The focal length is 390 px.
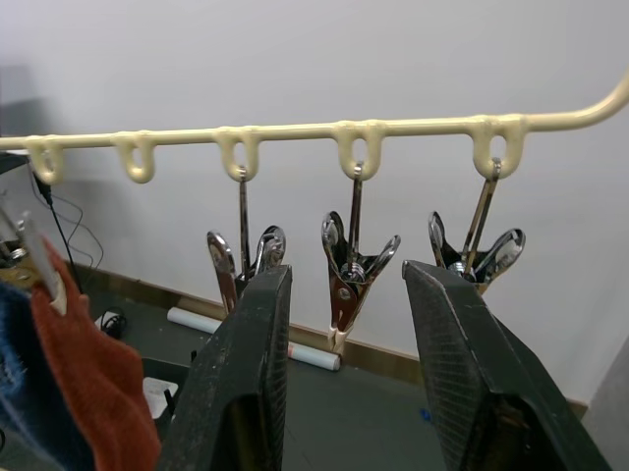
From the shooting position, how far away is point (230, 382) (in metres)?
0.061

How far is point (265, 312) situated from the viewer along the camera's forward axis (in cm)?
7.4

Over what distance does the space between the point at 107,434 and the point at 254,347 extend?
0.185 metres

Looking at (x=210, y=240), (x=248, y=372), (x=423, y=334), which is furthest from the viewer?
(x=210, y=240)

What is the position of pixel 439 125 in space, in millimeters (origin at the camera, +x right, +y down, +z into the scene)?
(45, -39, 137)

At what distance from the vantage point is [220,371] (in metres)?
0.064

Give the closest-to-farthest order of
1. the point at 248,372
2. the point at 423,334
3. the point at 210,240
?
the point at 248,372 < the point at 423,334 < the point at 210,240

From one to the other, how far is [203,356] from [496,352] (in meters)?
0.051

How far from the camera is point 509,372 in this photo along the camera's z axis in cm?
6.2

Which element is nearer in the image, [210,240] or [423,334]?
[423,334]

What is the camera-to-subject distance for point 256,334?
70 mm

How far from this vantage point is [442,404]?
78mm

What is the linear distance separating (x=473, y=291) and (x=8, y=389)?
209mm

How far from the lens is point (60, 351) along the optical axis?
0.177 metres

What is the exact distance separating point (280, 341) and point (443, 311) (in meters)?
0.034

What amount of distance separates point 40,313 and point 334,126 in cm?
15.4

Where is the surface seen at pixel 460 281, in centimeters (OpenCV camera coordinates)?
(3.2, 1.1, 8.4)

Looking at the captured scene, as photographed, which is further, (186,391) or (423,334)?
(423,334)

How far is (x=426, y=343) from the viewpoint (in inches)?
3.55

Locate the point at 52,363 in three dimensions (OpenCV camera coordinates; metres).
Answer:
(-0.121, 0.061, 0.175)

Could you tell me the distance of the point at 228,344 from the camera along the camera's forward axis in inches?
2.70
